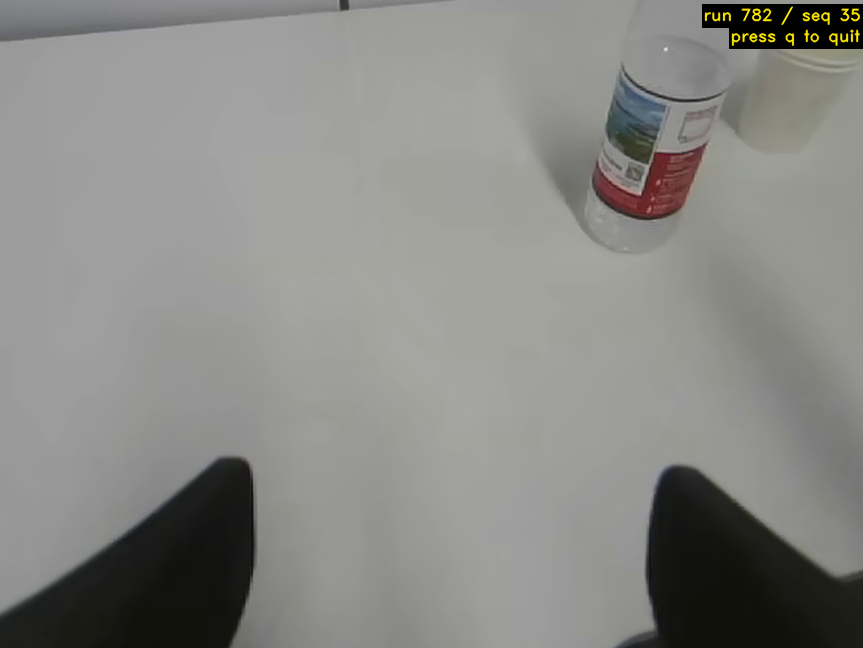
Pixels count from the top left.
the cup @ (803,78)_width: 6.1 cm
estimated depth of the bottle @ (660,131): 40.7 cm
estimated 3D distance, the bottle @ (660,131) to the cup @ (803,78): 16.9 cm
